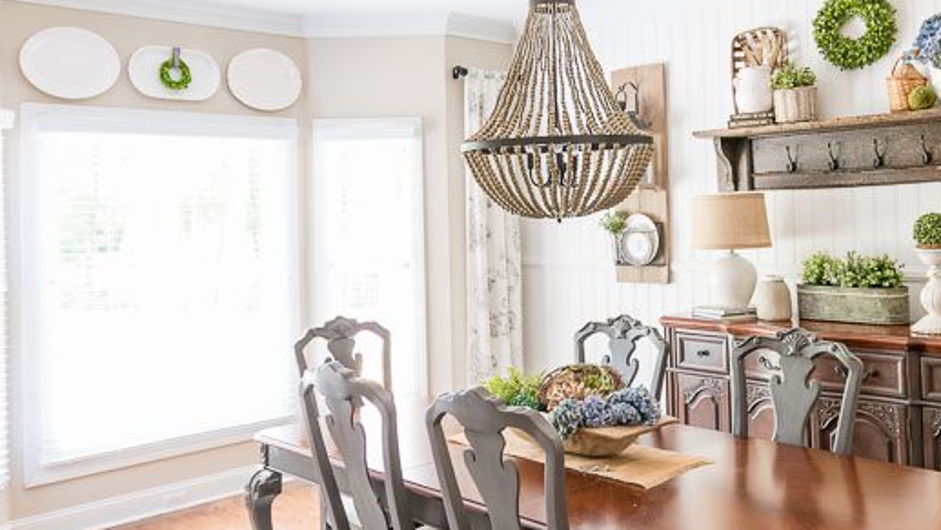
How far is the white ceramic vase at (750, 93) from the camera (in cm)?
450.0
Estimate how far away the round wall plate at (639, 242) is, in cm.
524.6
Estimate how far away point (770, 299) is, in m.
4.395
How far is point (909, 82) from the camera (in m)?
3.982
